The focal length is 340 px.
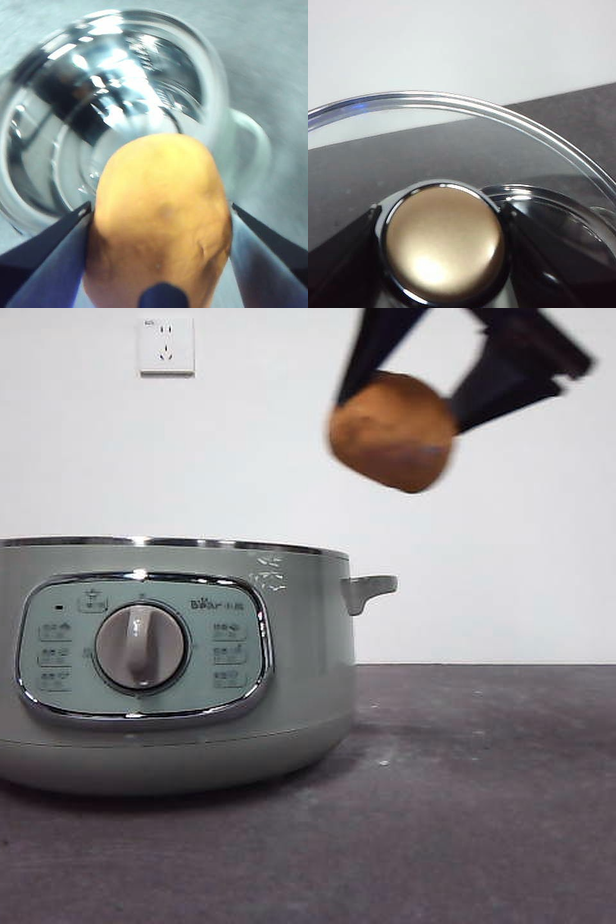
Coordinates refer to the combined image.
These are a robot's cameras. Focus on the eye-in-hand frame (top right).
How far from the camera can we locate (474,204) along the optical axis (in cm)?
10.9

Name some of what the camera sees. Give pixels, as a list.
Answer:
- clear glass lid (558, 152)

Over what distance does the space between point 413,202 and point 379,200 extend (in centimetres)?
58.4

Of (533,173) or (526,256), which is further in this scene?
(533,173)

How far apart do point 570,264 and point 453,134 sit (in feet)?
2.542

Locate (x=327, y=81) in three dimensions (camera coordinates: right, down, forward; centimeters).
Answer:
(-30.0, -16.2, 75.2)

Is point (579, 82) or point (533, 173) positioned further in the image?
point (579, 82)

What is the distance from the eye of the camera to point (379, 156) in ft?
2.611

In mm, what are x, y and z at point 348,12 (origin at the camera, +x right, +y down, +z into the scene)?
(-233, -291, 692)

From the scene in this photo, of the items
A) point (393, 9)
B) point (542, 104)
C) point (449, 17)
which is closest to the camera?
point (393, 9)

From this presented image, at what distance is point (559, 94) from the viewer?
3.334 feet

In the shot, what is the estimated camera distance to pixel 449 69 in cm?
84.1

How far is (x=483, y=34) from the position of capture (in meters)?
0.822

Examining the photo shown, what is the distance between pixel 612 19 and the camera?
0.929 m

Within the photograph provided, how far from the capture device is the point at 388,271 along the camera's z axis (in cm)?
9.4

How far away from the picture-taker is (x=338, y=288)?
3.25 inches

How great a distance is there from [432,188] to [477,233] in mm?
22

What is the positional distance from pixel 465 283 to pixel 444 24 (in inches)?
29.86
